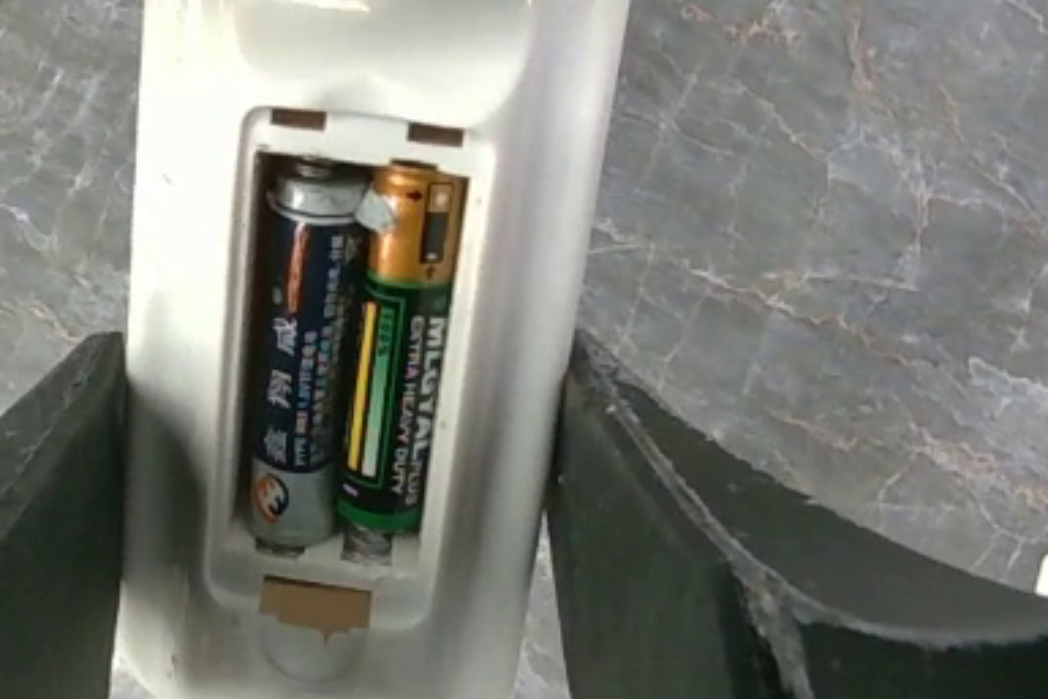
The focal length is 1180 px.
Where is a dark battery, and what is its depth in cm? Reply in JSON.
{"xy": [415, 202], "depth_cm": 11.6}
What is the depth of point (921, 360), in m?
0.285
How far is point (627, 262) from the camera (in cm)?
30.8
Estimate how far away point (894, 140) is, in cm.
29.9
